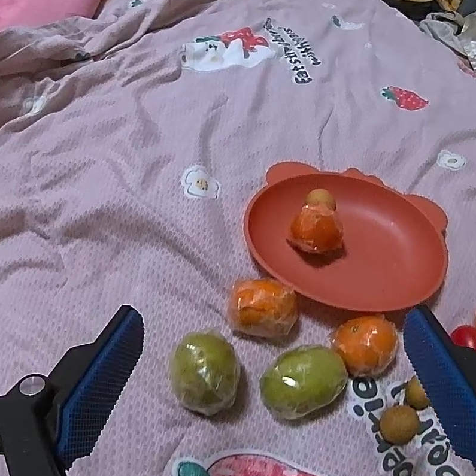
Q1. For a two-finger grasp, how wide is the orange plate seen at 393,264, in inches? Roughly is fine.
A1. About 6 in, judging by the image.

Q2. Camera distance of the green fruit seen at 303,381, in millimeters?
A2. Roughly 190 mm from the viewpoint.

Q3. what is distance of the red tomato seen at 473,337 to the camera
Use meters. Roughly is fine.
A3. The depth is 0.23 m.

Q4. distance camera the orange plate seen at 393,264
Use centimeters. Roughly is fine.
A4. About 28 cm from the camera.

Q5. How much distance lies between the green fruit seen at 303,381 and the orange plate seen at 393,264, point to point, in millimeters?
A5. Around 130 mm, point to point.

